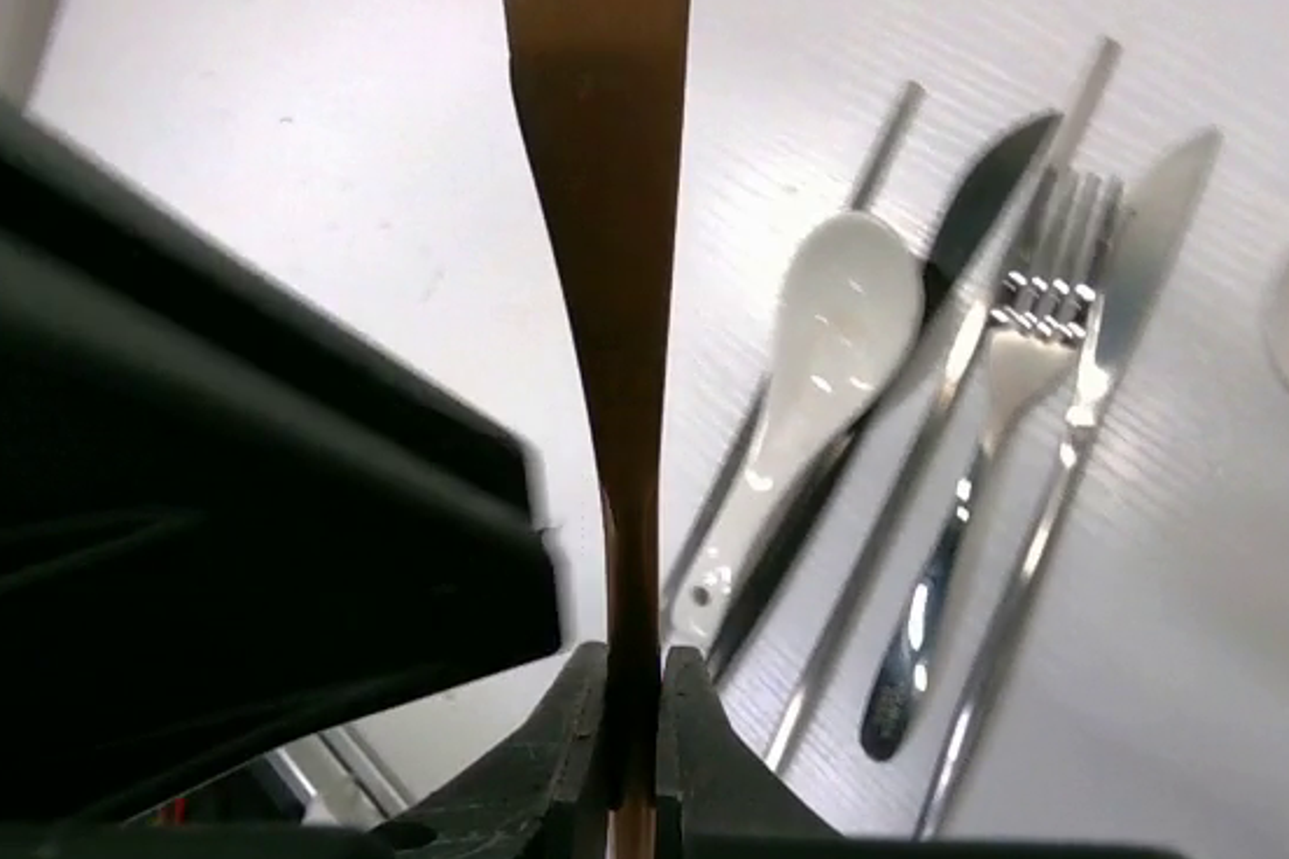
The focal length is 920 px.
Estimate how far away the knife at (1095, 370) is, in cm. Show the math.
Actual span ≈ 17.9 cm
Edge pixels: (929, 780), (1191, 138)
Span in the image = √((1191 − 929)² + (780 − 138)²) = 693 px
Distance from the camera = focal length × actual span ÷ span in the image = 920 × 17.9 ÷ 693 = 23.8 cm
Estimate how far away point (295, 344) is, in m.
0.090
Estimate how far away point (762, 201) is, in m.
0.278
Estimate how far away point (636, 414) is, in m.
0.096
